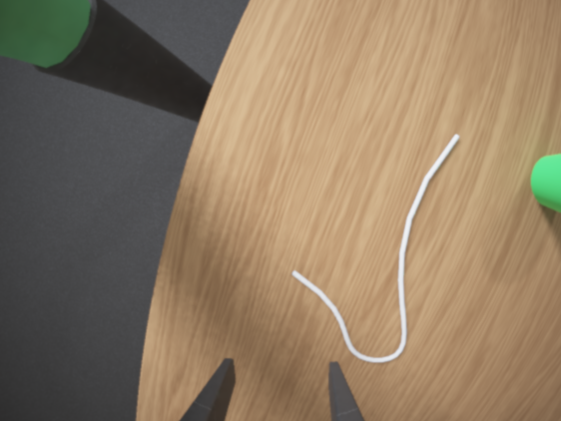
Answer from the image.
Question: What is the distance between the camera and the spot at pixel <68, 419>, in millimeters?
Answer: 1084 mm

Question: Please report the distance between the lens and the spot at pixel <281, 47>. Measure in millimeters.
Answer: 235 mm

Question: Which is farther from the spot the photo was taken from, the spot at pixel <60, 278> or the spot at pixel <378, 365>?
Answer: the spot at pixel <60, 278>

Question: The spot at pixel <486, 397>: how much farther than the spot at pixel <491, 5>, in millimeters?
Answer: 57 mm

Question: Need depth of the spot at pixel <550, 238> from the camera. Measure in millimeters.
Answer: 240 mm

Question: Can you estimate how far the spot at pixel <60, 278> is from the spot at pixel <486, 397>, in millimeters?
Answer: 1223 mm

